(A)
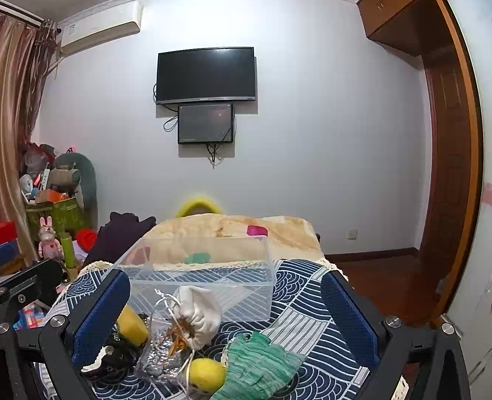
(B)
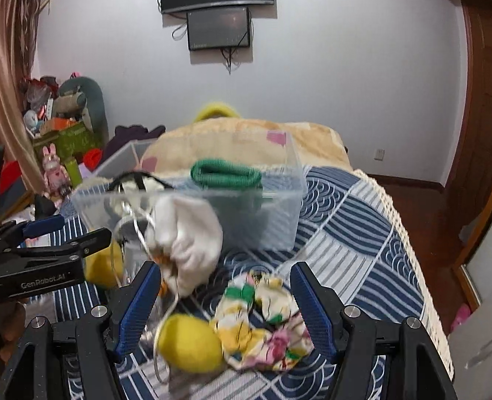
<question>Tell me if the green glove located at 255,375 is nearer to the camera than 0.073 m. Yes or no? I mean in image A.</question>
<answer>No</answer>
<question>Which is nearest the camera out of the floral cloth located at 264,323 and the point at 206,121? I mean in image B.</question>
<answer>The floral cloth located at 264,323</answer>
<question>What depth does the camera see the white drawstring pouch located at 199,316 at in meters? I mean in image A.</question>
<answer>Approximately 0.2 m</answer>
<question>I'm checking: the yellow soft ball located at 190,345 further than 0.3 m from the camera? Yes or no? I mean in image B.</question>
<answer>No</answer>
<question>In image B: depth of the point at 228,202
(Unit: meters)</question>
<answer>Approximately 0.2 m</answer>
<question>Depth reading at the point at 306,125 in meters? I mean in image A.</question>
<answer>Approximately 1.6 m</answer>
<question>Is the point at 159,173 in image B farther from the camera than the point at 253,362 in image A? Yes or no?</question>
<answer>Yes</answer>
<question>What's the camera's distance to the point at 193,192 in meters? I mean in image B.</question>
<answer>Approximately 0.2 m</answer>
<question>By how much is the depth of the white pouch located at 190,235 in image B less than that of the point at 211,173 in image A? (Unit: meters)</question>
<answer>1.5 m</answer>
